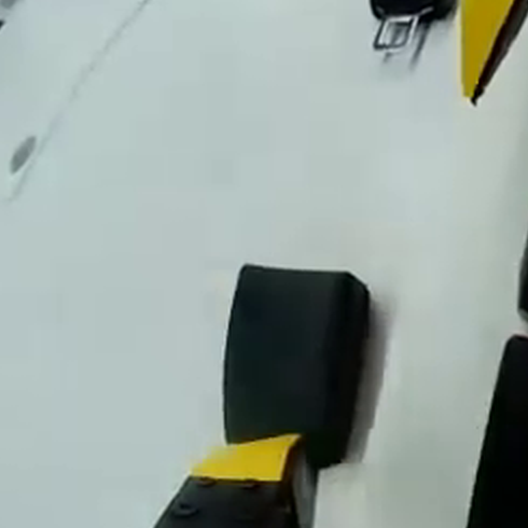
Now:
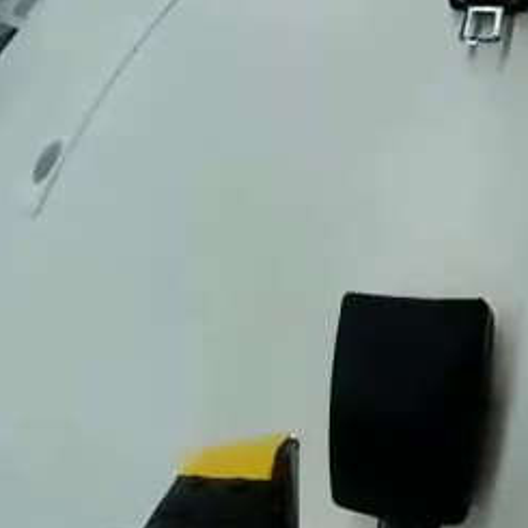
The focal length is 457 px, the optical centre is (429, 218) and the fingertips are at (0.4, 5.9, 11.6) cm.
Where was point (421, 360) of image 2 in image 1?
[296, 322]
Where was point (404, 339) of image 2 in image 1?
[286, 306]
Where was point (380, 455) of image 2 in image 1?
[260, 407]
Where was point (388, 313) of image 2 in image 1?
[274, 283]
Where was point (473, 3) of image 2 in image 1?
[391, 13]
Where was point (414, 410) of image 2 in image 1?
[288, 366]
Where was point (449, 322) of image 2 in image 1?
[322, 291]
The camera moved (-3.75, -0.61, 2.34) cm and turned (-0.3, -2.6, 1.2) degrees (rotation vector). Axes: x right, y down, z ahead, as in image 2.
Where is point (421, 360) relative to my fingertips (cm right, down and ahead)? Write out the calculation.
Same point in image 1: (296, 322)
Lens distortion: small
With the camera's turn undone = (296, 322) rotated by (0.3, 2.6, -1.2) degrees = (320, 321)
Parallax in x = 320 - 421 = -101 px
Pixels from centre = 320 - 429 = -109 px
Depth = (focal length · move right - pixels from centre · move ahead) / parallax = (457 · (-3.75) - (-109) · 2.34) / (-101) = (-1713.75 - (-255.06)) / (-101) = -1458.69 / (-101) = 14.4 cm
Right of the camera ≈ -0.3 cm
Down from the camera ≈ 4.7 cm
Offset = (right, down, depth) - fingertips = (-0.3, 4.7, 14.4) - (0.4, 5.9, 11.6) = (-0.7, -1.2, 2.8) cm
Between the fingers? no
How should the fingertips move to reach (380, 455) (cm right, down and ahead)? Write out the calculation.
Same point in image 1: (260, 407)
Lens distortion: too large to triangulate
Depth ≈ 13.0 cm
Right of the camera ≈ -1.6 cm
Down from the camera ≈ 7.5 cm
Offset = (right, down, depth) - fingertips = (-1.6, 7.5, 13.0) - (0.4, 5.9, 11.6) = (-2.0, 1.6, 1.4) cm
Between the fingers? maybe
